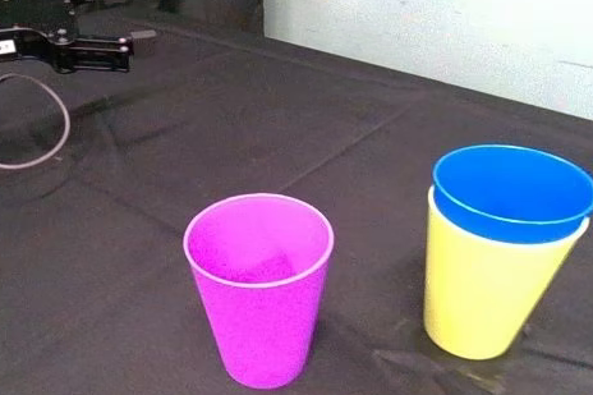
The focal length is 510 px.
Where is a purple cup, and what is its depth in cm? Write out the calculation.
Location: (258, 248)
Edge pixels: (243, 196), (302, 369)
Size in pixels = √((302 − 243)² + (369 − 196)²) = 183 px
Physical size ≈ 9.1 cm
Depth = focal length × physical size ÷ size in pixels = 510 × 9.1 ÷ 183 = 25.4 cm
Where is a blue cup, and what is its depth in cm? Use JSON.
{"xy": [505, 193], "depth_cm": 24.4}
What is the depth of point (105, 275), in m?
0.328
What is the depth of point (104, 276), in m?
0.328
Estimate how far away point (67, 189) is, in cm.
41.3
